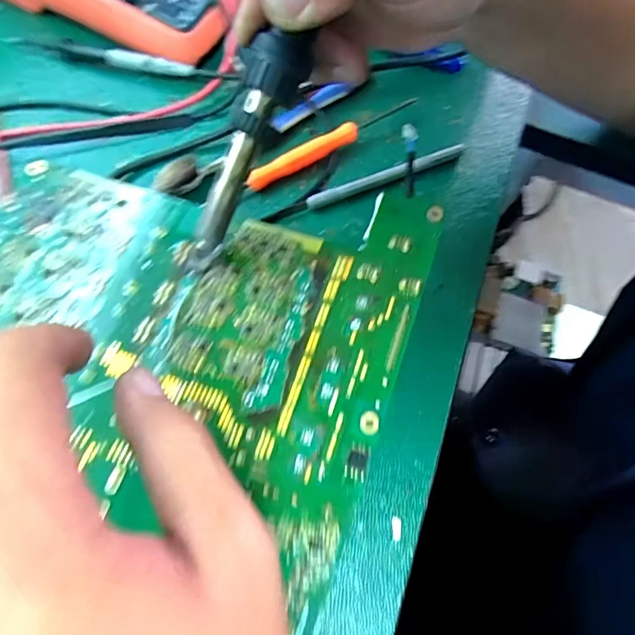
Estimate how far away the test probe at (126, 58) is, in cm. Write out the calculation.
Edges: (7, 40), (218, 76)
Physical size ~ 14.1 cm
Size in the image = sqrt((218 - 7)**2 + (76 - 40)**2) = 214 px
Focal length ~ 450 px
Depth = focal length * physical size / size in the image = 450 * 14.1 / 214 = 29.6 cm
